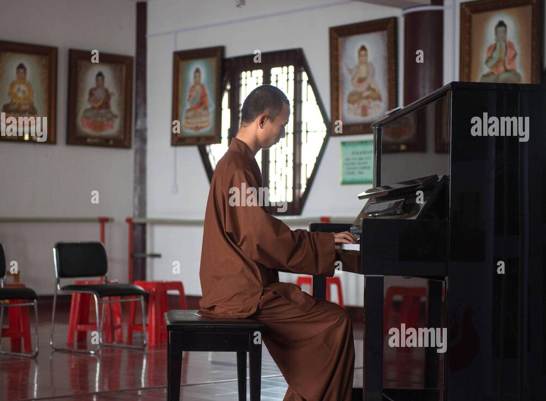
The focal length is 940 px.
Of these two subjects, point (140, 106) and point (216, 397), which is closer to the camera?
point (216, 397)

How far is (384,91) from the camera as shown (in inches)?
327

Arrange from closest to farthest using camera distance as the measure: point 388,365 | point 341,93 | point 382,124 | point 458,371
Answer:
point 458,371 → point 382,124 → point 388,365 → point 341,93

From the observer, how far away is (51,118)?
939 cm

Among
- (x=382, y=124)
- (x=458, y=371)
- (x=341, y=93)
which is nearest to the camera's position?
(x=458, y=371)

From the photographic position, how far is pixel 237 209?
3.55 meters

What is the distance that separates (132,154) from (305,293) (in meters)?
6.73

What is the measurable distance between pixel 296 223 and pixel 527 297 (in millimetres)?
5577

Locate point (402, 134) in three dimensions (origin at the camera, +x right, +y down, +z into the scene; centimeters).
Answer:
(56, -29, 408)

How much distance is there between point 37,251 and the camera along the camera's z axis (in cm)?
933

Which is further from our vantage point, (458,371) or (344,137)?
(344,137)

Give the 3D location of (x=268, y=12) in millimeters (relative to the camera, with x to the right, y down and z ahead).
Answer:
(-42, -1820, 9125)

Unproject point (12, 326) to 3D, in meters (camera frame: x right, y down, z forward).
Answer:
(-1.87, 0.90, 6.65)

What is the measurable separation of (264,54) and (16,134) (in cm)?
257

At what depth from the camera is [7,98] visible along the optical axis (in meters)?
9.10

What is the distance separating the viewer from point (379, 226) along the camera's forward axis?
3.15 m

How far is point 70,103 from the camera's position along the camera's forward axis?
31.3ft

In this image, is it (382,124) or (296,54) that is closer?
(382,124)

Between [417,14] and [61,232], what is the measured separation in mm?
4177

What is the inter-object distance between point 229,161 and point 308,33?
541cm

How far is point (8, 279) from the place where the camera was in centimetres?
891

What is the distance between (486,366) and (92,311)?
6406 millimetres

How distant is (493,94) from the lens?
3.27 metres
